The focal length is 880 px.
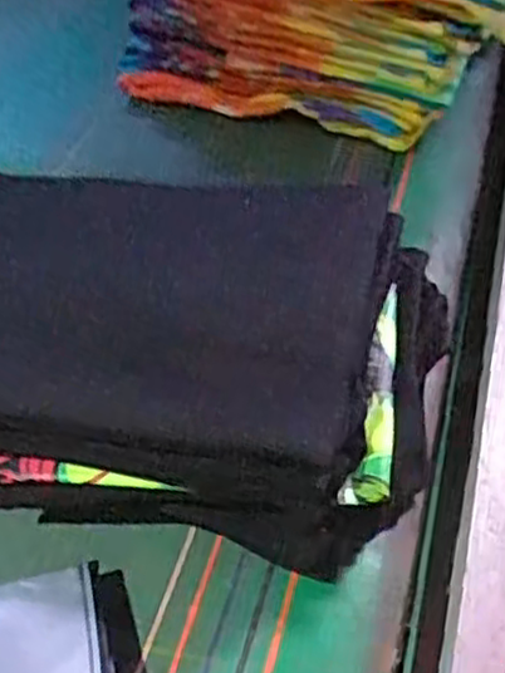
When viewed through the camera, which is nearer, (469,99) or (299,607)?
(299,607)

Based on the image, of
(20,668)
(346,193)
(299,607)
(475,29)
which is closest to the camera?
(20,668)

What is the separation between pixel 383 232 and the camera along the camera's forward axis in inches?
23.20

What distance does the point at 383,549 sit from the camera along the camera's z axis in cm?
47.2

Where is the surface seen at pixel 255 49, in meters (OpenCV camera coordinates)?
(0.006, -0.227, 0.775)

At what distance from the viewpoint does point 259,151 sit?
0.839m

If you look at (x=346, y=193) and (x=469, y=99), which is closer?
(x=346, y=193)

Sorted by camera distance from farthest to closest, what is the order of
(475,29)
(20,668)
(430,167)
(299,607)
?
(430,167)
(475,29)
(299,607)
(20,668)

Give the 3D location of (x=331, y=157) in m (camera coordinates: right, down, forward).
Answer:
(0.070, -0.150, 0.802)

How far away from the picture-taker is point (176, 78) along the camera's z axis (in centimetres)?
83.1

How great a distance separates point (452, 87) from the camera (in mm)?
730

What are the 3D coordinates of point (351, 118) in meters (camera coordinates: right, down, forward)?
(0.085, -0.176, 0.776)

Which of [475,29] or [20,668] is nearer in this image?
[20,668]

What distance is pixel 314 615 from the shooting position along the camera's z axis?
0.440 meters

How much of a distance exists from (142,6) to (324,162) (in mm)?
193

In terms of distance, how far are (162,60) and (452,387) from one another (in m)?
0.433

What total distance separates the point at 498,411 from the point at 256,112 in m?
0.382

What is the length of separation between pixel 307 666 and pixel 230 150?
54.7 centimetres

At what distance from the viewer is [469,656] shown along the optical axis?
0.427 m

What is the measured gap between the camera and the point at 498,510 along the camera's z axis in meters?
0.495

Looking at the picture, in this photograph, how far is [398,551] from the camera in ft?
1.556

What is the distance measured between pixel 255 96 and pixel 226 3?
75 mm

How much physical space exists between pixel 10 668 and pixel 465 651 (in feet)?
0.734
